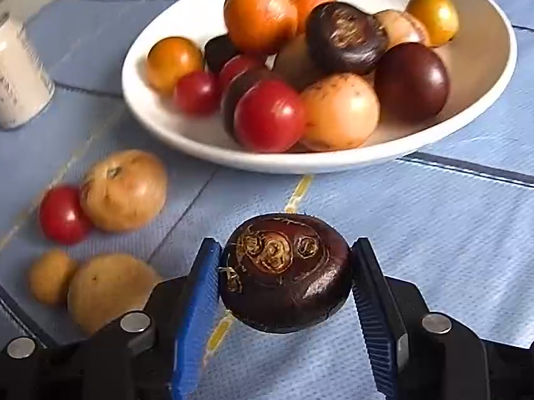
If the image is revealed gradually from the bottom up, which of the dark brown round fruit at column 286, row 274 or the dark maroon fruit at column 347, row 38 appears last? the dark maroon fruit
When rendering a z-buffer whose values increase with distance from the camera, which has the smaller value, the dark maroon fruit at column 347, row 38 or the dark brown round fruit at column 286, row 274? the dark brown round fruit
